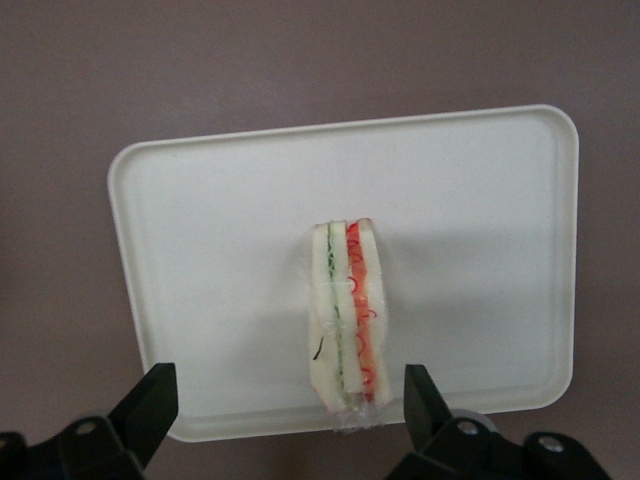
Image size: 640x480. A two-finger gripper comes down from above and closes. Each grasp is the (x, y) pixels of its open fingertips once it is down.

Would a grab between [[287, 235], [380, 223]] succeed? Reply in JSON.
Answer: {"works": false, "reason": "slips"}

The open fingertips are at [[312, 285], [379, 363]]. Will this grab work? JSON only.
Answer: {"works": false, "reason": "too_narrow"}

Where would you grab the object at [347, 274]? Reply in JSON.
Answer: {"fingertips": [[296, 341], [396, 333]]}

